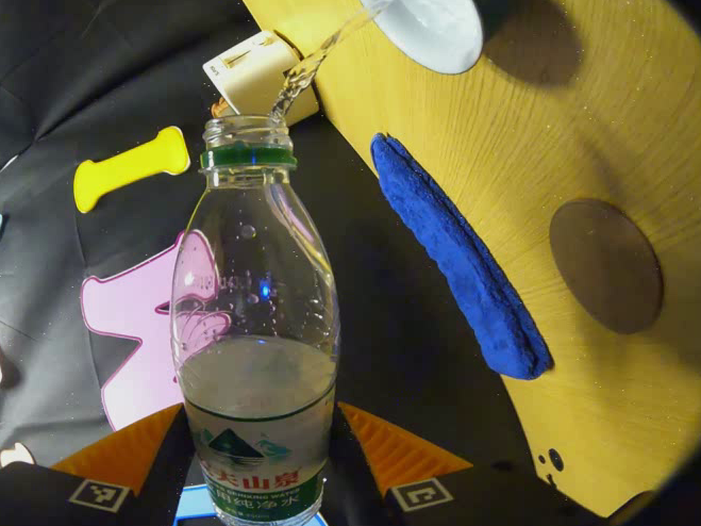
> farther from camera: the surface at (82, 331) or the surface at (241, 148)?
The surface at (82, 331)
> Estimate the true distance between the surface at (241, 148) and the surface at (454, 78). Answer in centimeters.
16.6 centimetres
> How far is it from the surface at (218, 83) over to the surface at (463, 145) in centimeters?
43.1 centimetres
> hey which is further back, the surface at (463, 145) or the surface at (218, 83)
The surface at (218, 83)
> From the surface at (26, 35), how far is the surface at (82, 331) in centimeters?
77.8 centimetres
